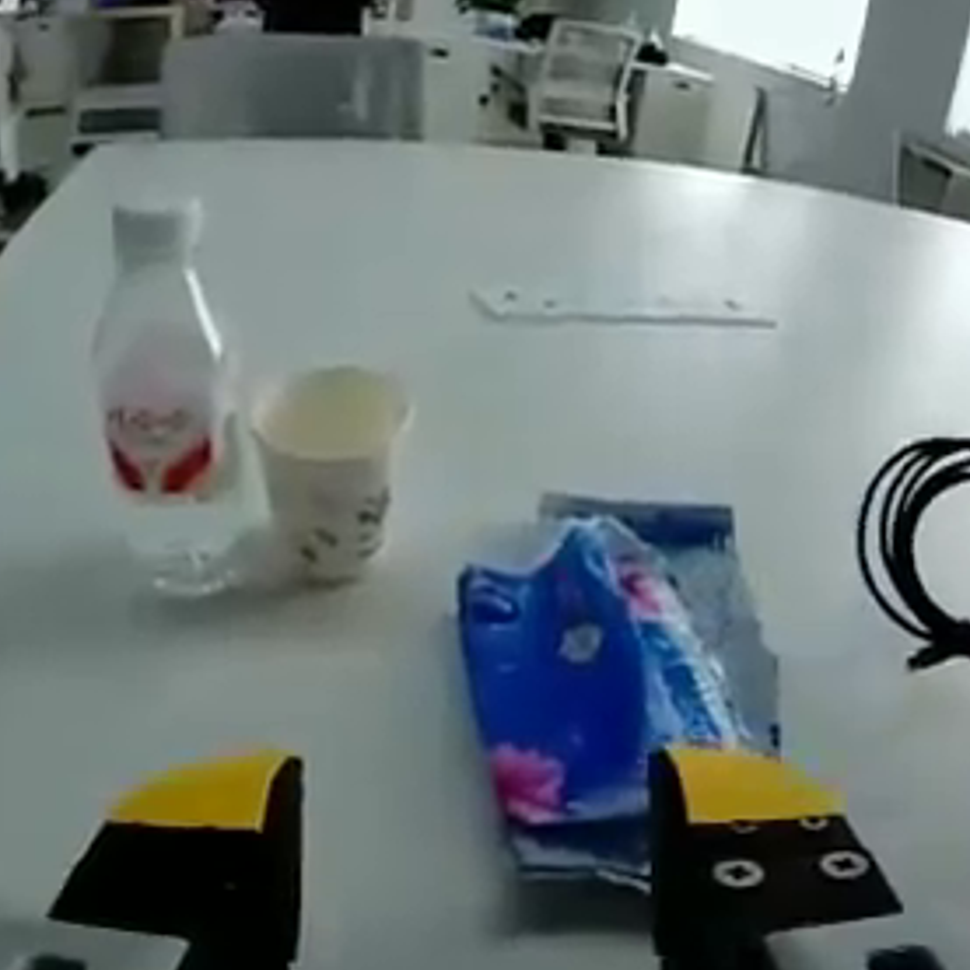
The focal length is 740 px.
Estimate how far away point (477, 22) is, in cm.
334.1
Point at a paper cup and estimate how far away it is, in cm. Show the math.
Pixel: (327, 425)
Edge pixels: (330, 369), (330, 579)
Span in the image = 579 - 369 = 210 px
True span ≈ 9.4 cm
Distance from the camera = focal length * true span / span in the image = 740 * 9.4 / 210 = 33.1 cm
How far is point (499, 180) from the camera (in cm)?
92.0
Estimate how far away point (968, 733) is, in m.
0.283
